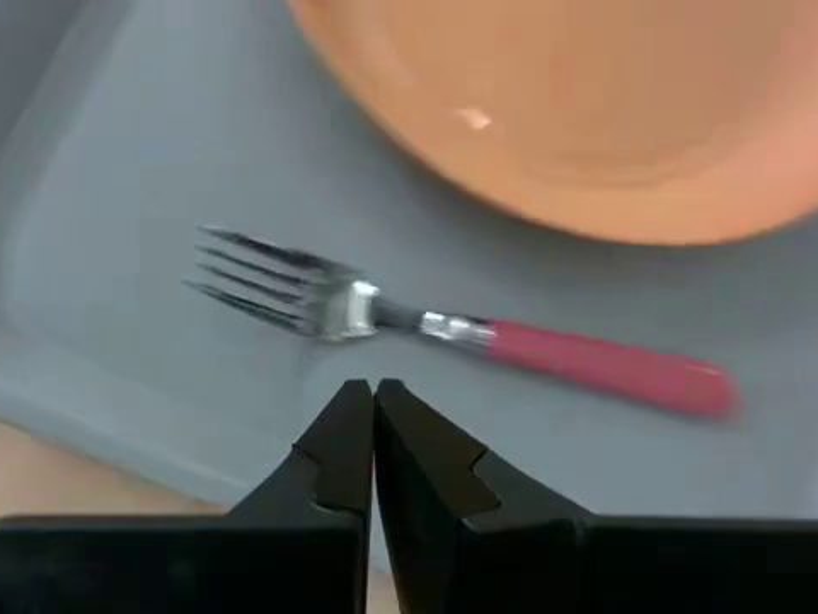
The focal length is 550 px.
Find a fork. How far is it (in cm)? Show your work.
Location: (321, 301)
Endpoints: (200, 264), (732, 412)
Size in the image = √((732 − 200)² + (412 − 264)²) = 552 px
Actual size ≈ 20.1 cm
Depth = focal length × actual size ÷ size in the image = 550 × 20.1 ÷ 552 = 20.0 cm
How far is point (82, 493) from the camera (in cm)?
17.6
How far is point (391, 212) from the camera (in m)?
0.199
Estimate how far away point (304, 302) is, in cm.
19.0
